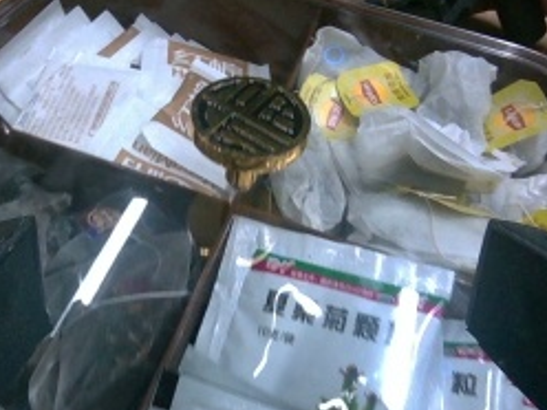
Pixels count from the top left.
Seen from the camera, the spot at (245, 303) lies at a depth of 0.148 m.
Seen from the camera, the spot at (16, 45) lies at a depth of 0.204 m.
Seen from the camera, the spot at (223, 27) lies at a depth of 0.255 m.
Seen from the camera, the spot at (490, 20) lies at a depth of 0.361 m.
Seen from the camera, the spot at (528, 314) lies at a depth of 0.085 m.
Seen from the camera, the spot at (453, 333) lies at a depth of 0.159 m.
